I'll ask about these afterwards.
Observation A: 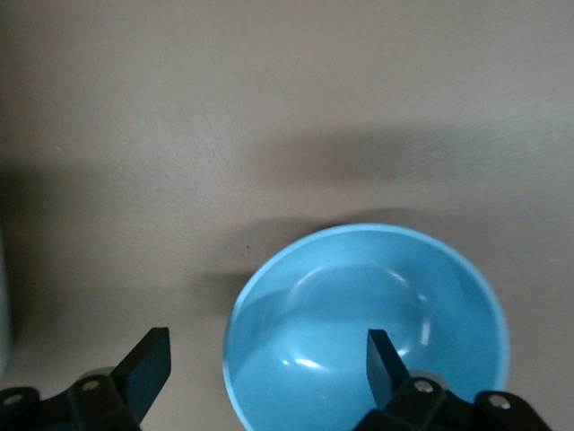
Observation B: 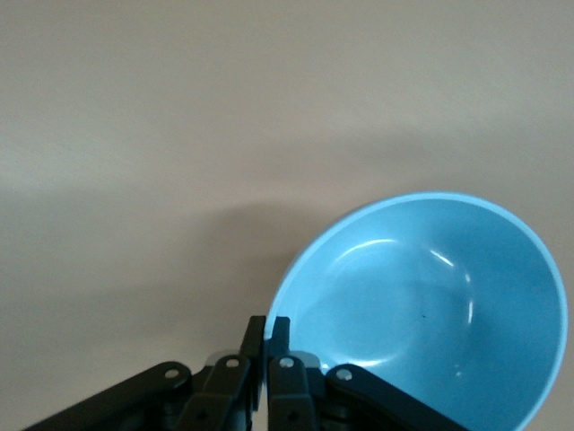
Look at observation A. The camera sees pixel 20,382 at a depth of 21.4 centimetres.
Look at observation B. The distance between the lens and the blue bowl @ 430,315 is 19.2 centimetres.
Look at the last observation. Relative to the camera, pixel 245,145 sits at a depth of 23.8 centimetres.
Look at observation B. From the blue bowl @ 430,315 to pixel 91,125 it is 23.7 centimetres.
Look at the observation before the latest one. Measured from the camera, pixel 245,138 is 19.2 centimetres away.
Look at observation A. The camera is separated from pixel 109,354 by 21.2 centimetres.
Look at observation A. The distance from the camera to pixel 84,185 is 19.5 centimetres.
